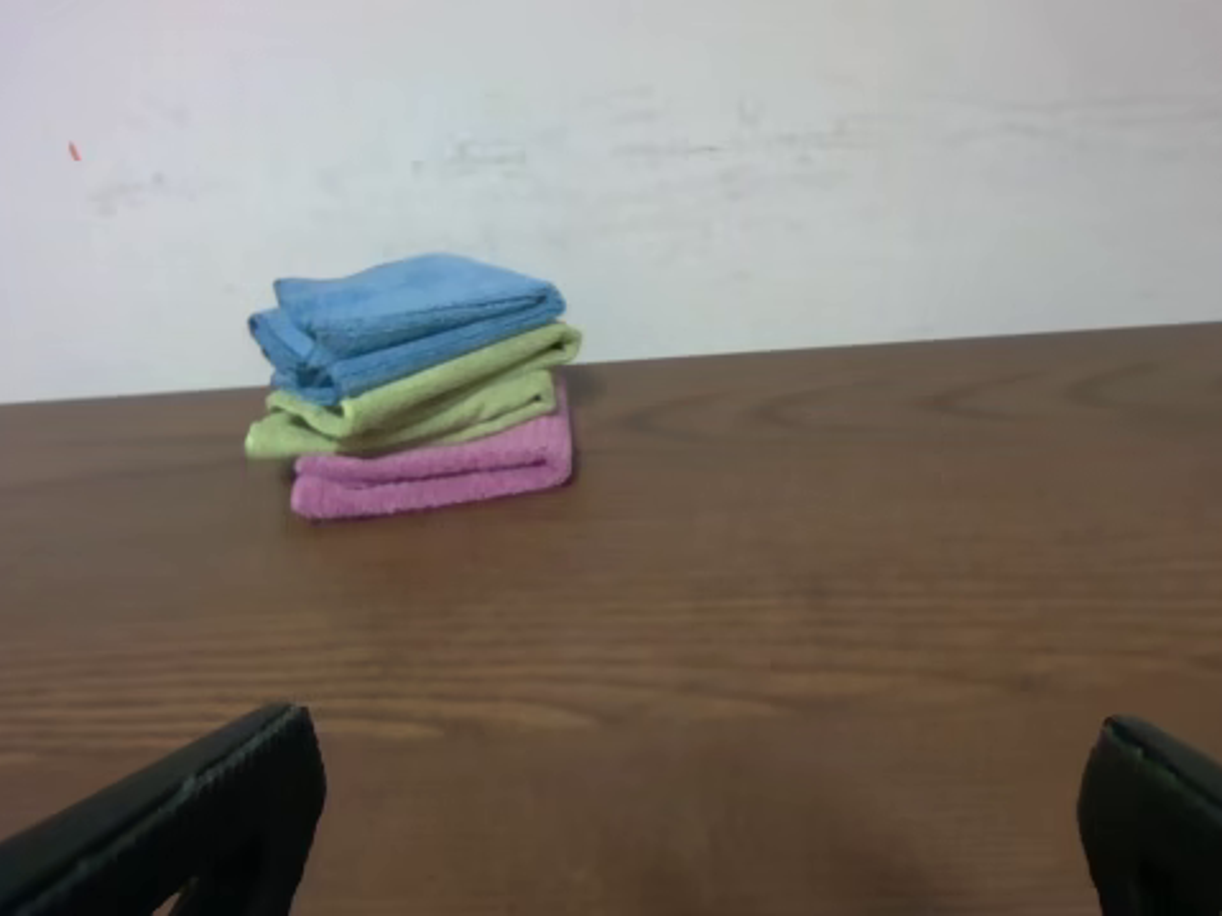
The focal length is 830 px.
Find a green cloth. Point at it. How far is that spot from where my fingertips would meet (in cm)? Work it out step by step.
Where the fingertips would meet: pixel (687, 752), depth ≈ 9.5 cm
Green cloth: pixel (475, 394), depth ≈ 48.1 cm
Ahead = object depth - fingertip depth = 48.1 - 9.5 = 38.6 cm
Right of the fingertips ≈ -12.7 cm
Down from the fingertips ≈ -7.1 cm
Straight-line distance = √(ahead² + right² + down²) = √(38.6² + (-12.7)² + (-7.1)²) = 41.3 cm
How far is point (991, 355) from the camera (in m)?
0.602
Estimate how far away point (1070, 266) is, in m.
0.631
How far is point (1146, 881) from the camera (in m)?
0.083
